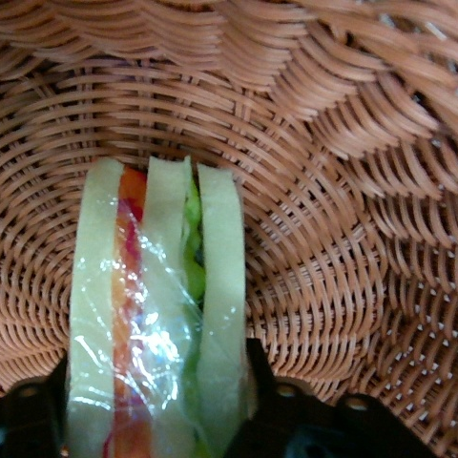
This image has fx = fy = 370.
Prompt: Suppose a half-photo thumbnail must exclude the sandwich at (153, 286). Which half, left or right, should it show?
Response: Right.

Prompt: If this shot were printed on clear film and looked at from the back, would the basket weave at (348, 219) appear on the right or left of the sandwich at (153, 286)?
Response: Left.

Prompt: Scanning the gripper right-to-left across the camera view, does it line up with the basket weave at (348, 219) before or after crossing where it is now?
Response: Before.

